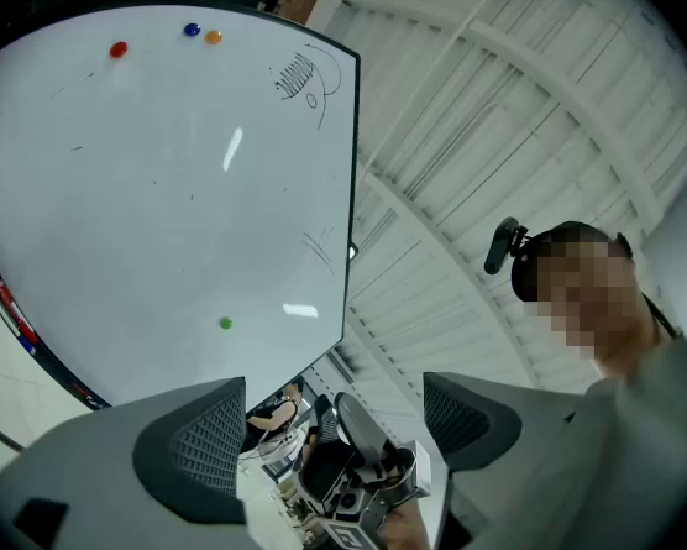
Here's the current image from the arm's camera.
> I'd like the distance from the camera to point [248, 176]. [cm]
That's 36 cm.
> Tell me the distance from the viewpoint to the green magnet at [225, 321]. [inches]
Somewhere near 17 in.
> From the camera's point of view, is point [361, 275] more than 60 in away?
yes
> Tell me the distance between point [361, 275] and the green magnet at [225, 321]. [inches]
88 in or so.
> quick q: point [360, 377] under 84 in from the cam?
no
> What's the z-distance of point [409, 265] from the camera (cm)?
About 202 cm.
